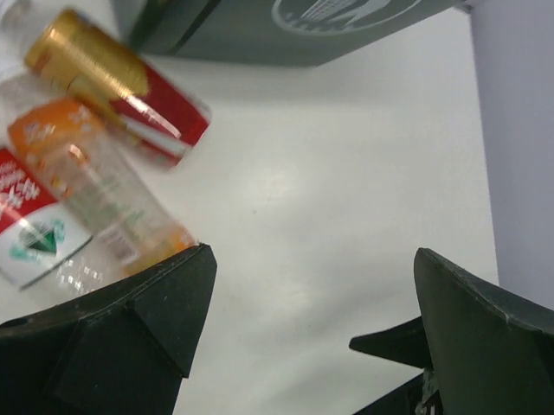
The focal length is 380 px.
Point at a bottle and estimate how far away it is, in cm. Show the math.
Position in the image: (73, 55)
Opposite edges: (73, 95), (113, 40)
Size in the image = sqrt((113 - 73)^2 + (95 - 40)^2) = 68 px
True size: about 5.7 cm
Depth = focal length * true size / size in the image = 380 * 5.7 / 68 = 31.9 cm
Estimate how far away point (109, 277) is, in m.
0.309
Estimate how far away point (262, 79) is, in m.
0.474
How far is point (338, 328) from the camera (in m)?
0.528
